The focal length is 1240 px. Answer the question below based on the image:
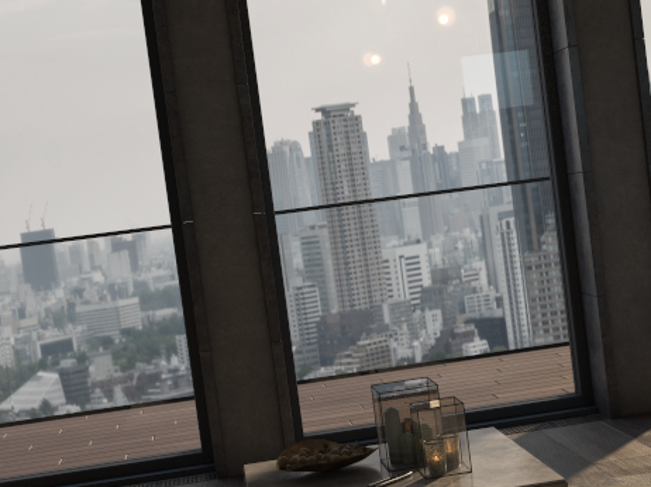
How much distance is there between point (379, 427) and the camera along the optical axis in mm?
4115

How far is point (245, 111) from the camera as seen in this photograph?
18.9 ft

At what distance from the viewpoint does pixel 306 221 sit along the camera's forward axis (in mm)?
6103

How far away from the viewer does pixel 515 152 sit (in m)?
6.19

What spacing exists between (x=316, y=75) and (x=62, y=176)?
4.30ft

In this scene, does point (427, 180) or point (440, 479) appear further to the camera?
point (427, 180)

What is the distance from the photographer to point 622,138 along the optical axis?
5970mm

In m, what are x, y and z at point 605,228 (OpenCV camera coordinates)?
(1.35, -0.07, 5.97)

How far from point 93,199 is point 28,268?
1.47ft

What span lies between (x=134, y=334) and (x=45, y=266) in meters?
0.53

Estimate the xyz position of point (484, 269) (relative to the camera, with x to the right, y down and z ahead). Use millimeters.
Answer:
(793, 131, 6190)

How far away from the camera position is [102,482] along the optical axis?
5.92 meters

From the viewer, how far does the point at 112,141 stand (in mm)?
6008

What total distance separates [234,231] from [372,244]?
74 cm

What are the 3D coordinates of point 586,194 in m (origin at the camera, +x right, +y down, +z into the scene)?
(1.25, -0.23, 5.93)

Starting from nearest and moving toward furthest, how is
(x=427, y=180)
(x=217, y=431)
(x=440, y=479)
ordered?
(x=440, y=479)
(x=217, y=431)
(x=427, y=180)

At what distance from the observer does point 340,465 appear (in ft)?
13.2

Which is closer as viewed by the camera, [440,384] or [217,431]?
[217,431]

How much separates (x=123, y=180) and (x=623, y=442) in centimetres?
264

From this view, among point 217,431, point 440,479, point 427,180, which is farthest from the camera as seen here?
point 427,180

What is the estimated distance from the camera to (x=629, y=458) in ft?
16.8

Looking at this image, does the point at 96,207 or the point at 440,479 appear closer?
the point at 440,479

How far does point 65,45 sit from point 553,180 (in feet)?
8.09
